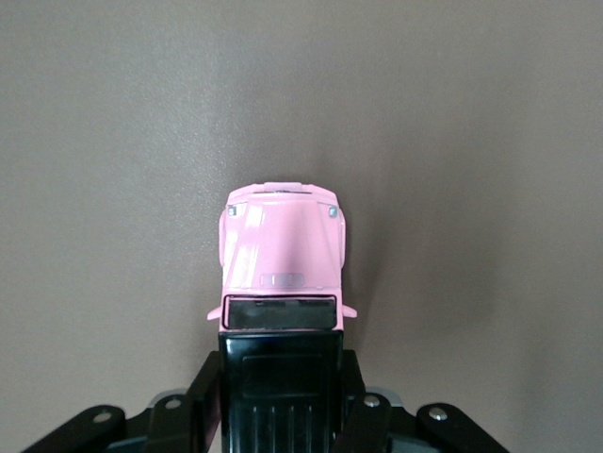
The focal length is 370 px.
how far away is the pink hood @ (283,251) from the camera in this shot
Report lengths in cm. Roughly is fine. It's roughly 13 centimeters from the lens.
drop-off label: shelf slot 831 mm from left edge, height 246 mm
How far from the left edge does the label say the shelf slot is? 831 mm
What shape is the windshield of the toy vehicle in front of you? Roughly rectangular
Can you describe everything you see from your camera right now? A toy car with a pink front and a black roof is at the bottom centre of my view, with its front end pointing toward the top of the image. Black gripper parts with metal screws reach in on both sides of it. The rest of the view is a plain grey-brown surface with soft shadows and a faint sheen.
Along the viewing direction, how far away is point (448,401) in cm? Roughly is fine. It's about 18 centimeters away.
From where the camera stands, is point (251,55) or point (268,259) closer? It looks like point (268,259) is nearer.
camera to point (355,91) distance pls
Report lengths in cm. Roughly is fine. Maybe 17 centimeters.
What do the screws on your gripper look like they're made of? Shiny metal
